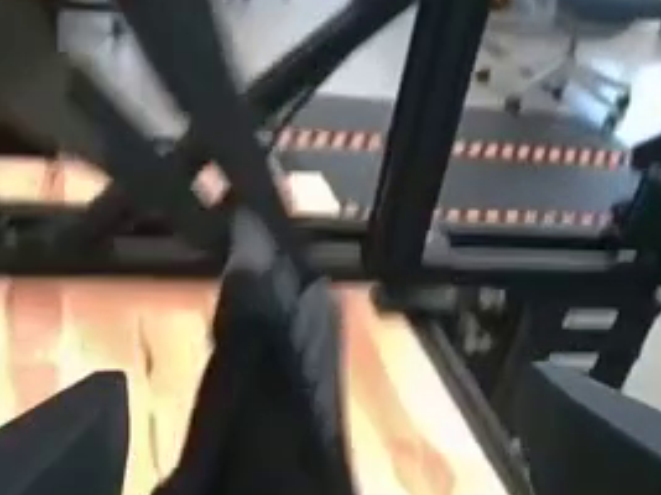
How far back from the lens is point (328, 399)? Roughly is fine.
13 cm

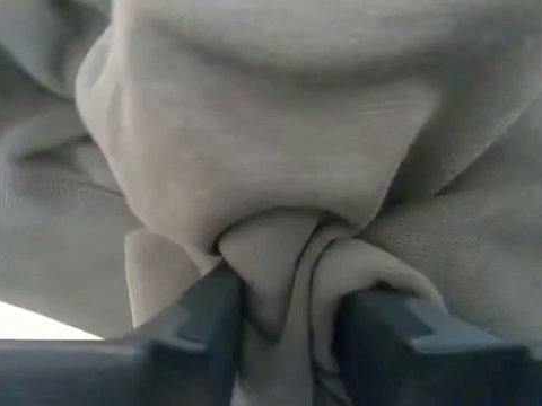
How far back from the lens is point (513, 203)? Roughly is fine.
11 cm

